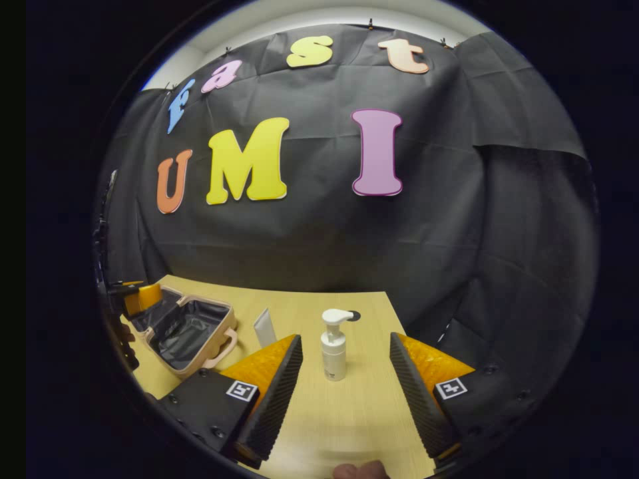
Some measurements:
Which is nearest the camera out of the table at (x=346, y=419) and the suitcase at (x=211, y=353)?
the table
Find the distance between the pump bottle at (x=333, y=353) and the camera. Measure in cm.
around 34.1 cm
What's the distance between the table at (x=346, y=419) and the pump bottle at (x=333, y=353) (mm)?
around 159 mm
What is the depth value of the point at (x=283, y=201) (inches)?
around 29.2 in
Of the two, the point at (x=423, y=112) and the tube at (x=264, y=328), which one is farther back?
the point at (x=423, y=112)
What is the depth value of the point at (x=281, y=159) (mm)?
around 706 mm
